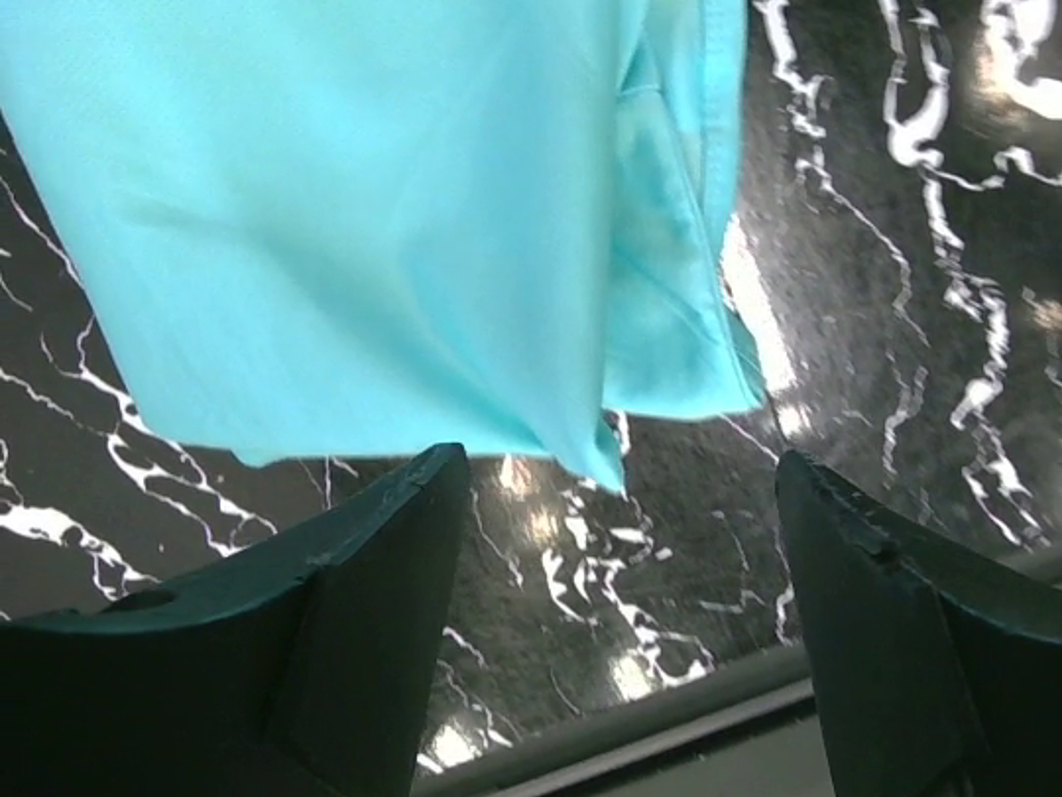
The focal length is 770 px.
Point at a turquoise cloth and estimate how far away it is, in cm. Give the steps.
Pixel: (382, 162)
Edge pixels: (40, 191), (734, 191)
Apparent span = 734 − 40 = 694 px
Actual span ≈ 20.7 cm
Distance from the camera = focal length × actual span / apparent span = 770 × 20.7 / 694 = 23.0 cm
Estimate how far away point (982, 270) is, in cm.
27.2
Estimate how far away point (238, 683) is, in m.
0.066
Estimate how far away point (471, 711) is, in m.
0.328
